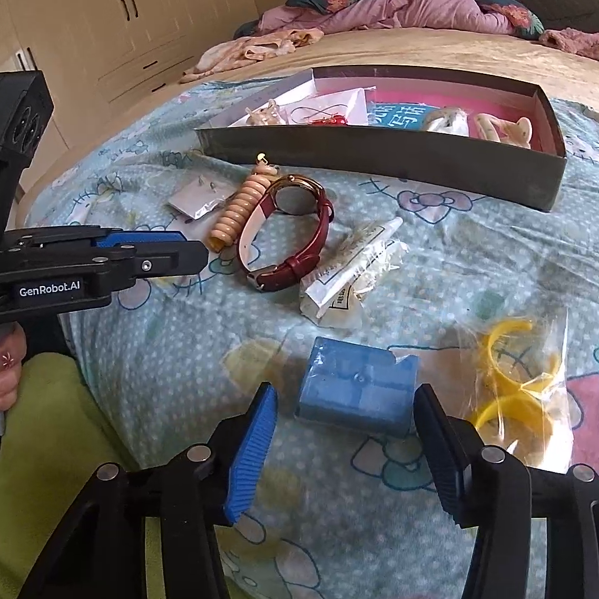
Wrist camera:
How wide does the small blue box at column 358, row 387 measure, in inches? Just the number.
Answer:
1.6
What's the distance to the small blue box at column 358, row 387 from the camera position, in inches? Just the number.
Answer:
4.5
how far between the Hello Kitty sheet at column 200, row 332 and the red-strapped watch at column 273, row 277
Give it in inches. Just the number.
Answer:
2.0
